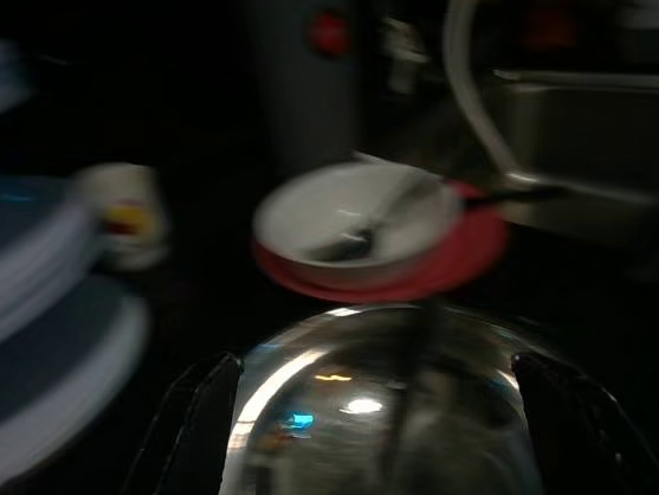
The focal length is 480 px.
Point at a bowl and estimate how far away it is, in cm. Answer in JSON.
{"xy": [333, 200], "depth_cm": 42.6}
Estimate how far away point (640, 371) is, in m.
0.278
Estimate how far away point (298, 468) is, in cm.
21.0
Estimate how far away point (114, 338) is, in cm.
35.3
